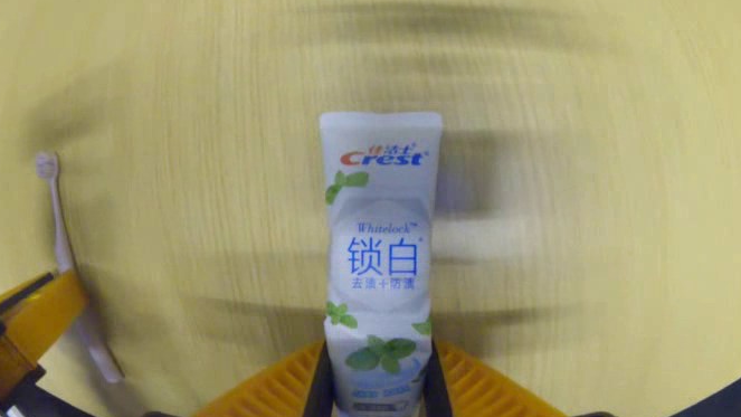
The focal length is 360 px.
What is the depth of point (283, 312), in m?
0.15
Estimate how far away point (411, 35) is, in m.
0.14
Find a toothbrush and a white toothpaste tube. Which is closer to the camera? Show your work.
Toothbrush: at (94, 337), depth ≈ 15.7 cm
White toothpaste tube: at (378, 147), depth ≈ 11.8 cm
Compare the depths: 11.8 < 15.7
Closer: white toothpaste tube
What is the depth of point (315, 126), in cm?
14.6
